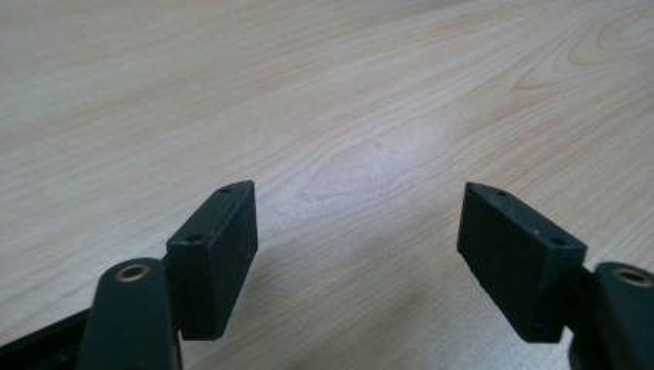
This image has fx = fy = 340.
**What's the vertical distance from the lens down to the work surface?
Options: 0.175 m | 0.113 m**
0.113 m

